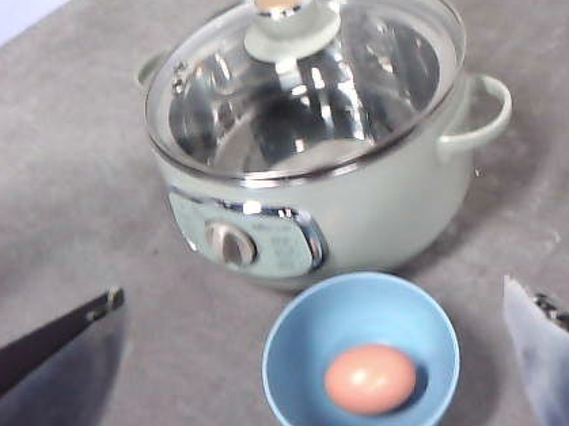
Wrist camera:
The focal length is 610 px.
Is the direct distance between the plate at pixel (285,366) and the gripper's fingertips over 40 centimeters?
No

Getting the steamer to the plate at pixel (285,366) means moving it which way on screen, right or left?
Left

Hey, if someone wanted to slide the egg so it lines up with the gripper, would they push it right or left in the photo?
Left

in the photo, does the plate at pixel (285,366) have to go down or up to get to the steamer?
Up

